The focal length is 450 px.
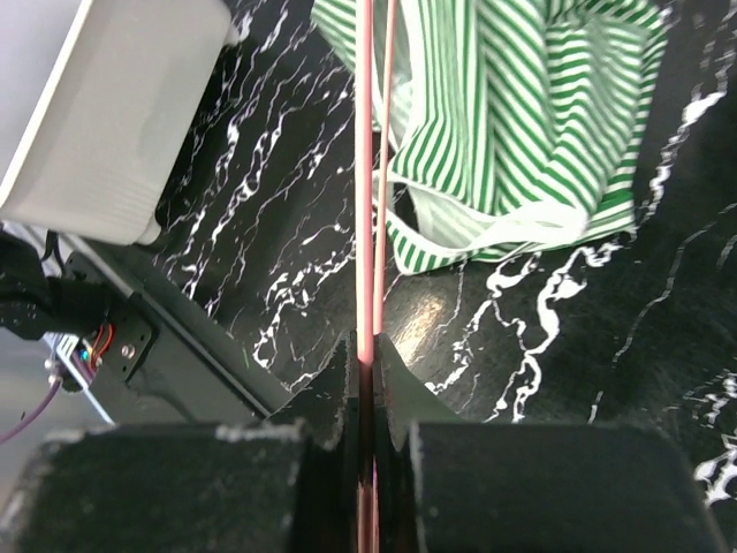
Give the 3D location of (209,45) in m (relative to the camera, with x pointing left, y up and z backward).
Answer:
(0.182, 0.262, -0.496)

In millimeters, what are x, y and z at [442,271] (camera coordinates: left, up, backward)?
(-57, 8, -370)

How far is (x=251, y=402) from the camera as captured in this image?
423 mm

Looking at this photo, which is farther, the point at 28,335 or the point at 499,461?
the point at 28,335

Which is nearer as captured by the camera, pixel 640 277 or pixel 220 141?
pixel 640 277

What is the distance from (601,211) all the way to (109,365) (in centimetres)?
51.3

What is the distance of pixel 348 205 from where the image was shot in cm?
42.1

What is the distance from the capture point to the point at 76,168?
0.409m

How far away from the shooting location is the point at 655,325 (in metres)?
0.299

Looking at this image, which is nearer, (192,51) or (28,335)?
(28,335)

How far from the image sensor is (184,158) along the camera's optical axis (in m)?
0.531

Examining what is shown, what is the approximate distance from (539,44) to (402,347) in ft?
0.802

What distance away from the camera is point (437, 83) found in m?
0.345

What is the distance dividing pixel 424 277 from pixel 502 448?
345 mm

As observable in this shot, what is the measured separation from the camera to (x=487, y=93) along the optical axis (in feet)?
1.047

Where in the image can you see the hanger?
[366, 173]

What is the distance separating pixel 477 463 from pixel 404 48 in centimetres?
38.8

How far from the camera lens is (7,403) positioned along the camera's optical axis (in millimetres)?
572
